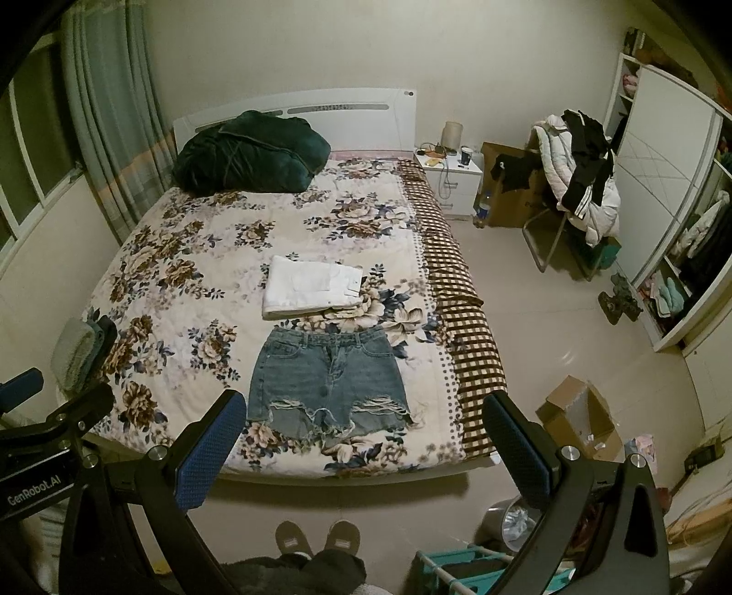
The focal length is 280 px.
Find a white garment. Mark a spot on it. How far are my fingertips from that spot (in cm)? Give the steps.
Where the fingertips would meet: pixel (366, 387), depth: about 12.9 cm
White garment: pixel (298, 288), depth: about 91.7 cm
Ahead = object depth - fingertip depth = 91.7 - 12.9 = 78.8 cm
Right of the fingertips: about -21.8 cm
Down from the fingertips: about -11.0 cm
Distance = sqrt(ahead^2 + right^2 + down^2) = sqrt(78.8^2 + (-21.8)^2 + (-11.0)^2) = 82.5 cm
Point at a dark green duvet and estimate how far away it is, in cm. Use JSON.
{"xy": [257, 151], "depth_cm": 132.0}
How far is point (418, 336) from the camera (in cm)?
85.0
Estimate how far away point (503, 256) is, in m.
1.868
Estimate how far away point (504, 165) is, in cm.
159.9
